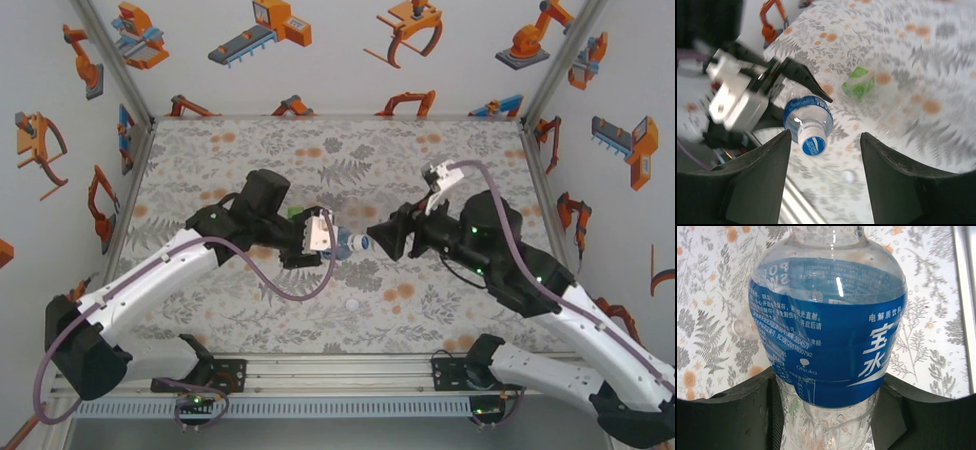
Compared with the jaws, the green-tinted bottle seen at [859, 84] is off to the right.
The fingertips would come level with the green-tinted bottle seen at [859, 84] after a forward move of 0.278 m.
